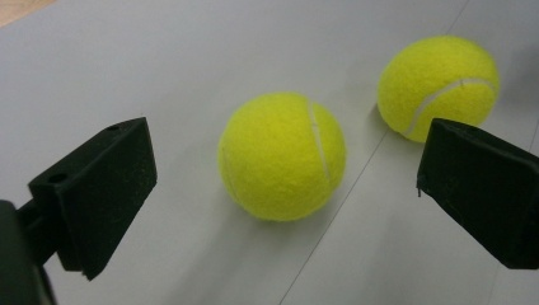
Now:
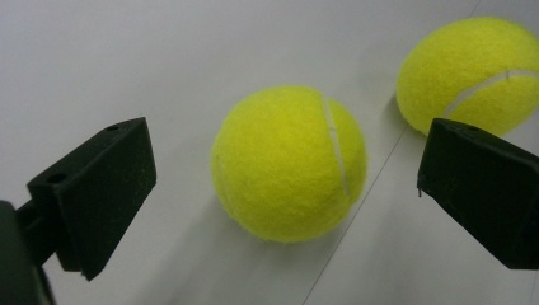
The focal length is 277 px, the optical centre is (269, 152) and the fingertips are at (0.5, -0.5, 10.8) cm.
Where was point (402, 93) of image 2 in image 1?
[380, 99]
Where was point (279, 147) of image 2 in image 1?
[271, 138]
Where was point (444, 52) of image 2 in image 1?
[411, 65]
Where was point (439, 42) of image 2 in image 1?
[407, 56]
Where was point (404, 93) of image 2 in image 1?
[382, 99]
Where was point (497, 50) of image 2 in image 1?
[453, 62]
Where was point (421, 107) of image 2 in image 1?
[395, 110]
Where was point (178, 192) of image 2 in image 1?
[189, 185]
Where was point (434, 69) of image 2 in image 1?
[404, 78]
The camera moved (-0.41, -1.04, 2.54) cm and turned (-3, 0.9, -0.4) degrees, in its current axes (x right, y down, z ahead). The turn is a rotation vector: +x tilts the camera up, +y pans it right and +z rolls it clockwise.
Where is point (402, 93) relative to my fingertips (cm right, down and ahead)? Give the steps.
Same point in image 1: (380, 99)
Lens distortion: small
With the camera's turn undone = (380, 99) rotated by (3, -0.9, 0.4) degrees = (377, 85)
Disparity in x = 377 - 402 = -25 px
Pixels from centre = 377 - 269 = 108 px
Depth = (focal length * move right - pixels from centre * move ahead) / disparity = (277 * (-0.41) - 108 * 2.54) / (-25) = (-113.57 - 274.32) / (-25) = -387.89 / (-25) = 15.5 cm
Right of the camera = (x - centre x) * depth / focal length = (402 - 269) * 15.5 / 277 = 7.4 cm
Down from the camera = (y - centre y) * depth / focal length = (93 - 152) * 15.5 / 277 = -3.3 cm
Offset = (right, down, depth) - fingertips = (7.4, -3.3, 15.5) - (0.5, -0.5, 10.8) = (6.9, -2.8, 4.7) cm
If I closed now, would that point be between the fingertips? no
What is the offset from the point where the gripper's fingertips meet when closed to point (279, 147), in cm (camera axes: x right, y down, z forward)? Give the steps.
Same point in image 1: (271, 138)
Lens distortion: small
With the camera's turn undone = (271, 138) rotated by (3, -0.9, 0.4) degrees = (267, 123)
Disparity in y = 123 - 147 = -24 px
Pixels from centre = 123 - 152 = -29 px
Depth = (focal length * move down - pixels from centre * move ahead) / disparity = (277 * (-1.04) - (-29) * 2.54) / (-24) = (-288.08 - (-73.66)) / (-24) = -214.42 / (-24) = 8.9 cm
Right of the camera = (x - centre x) * depth / focal length = (279 - 269) * 8.9 / 277 = 0.3 cm
Down from the camera = (y - centre y) * depth / focal length = (147 - 152) * 8.9 / 277 = -0.2 cm
Offset = (right, down, depth) - fingertips = (0.3, -0.2, 8.9) - (0.5, -0.5, 10.8) = (-0.2, 0.3, -1.9) cm
If I closed now, would that point be between the fingertips? yes
